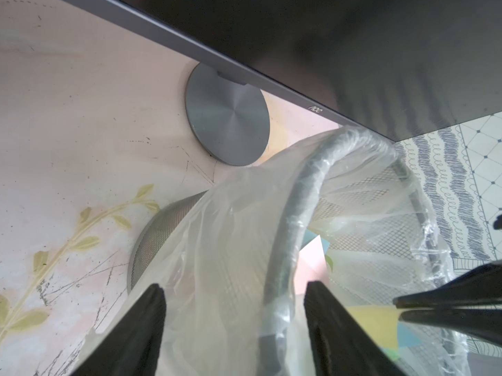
- How far is the black monitor from the fingertips, broken down into sideways, up-down and forward-back?
[A] left 0.153 m; down 0.080 m; forward 0.167 m [B] right 0.153 m; down 0.080 m; forward 0.167 m [C] left 0.153 m; up 0.080 m; forward 0.167 m [D] right 0.153 m; up 0.080 m; forward 0.167 m
- [D]
